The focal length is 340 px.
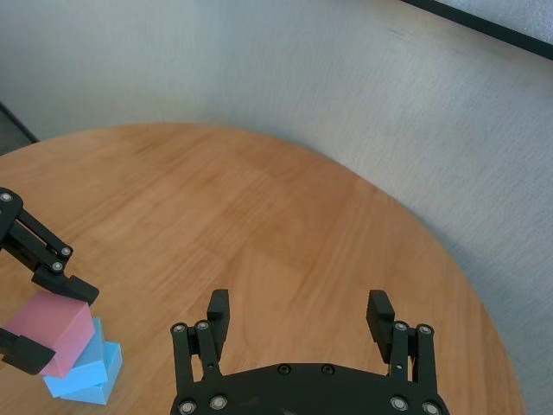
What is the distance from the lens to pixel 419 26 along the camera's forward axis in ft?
1.346

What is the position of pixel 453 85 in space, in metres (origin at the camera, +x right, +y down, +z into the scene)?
(0.216, -0.152, 0.413)

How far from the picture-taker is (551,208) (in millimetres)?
397

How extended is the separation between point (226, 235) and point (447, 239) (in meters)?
0.324

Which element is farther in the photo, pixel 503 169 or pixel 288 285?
pixel 503 169

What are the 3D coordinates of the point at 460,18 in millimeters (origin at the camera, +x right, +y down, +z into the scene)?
(196, -203, 359)

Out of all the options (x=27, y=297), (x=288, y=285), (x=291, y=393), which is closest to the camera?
(x=291, y=393)

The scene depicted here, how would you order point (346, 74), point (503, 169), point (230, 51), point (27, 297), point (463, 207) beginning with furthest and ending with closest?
1. point (230, 51)
2. point (346, 74)
3. point (463, 207)
4. point (503, 169)
5. point (27, 297)

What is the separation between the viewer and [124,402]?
0.238 meters

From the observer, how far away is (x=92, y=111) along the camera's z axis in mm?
1040

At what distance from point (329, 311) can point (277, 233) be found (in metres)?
0.111

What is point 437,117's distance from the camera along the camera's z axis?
438 millimetres

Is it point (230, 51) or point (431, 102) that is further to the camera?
point (230, 51)

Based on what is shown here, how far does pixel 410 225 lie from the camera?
1.575ft

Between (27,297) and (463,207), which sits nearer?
(27,297)

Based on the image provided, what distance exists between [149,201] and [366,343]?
0.276m

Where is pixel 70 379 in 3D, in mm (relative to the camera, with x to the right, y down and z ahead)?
(-120, 99, 196)

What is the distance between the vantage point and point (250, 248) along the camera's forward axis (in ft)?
1.225

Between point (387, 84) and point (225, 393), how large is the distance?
0.455m

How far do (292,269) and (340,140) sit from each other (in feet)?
0.856

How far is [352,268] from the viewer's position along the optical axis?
0.388 meters

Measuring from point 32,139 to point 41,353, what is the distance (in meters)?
1.693

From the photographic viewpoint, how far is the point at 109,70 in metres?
0.883
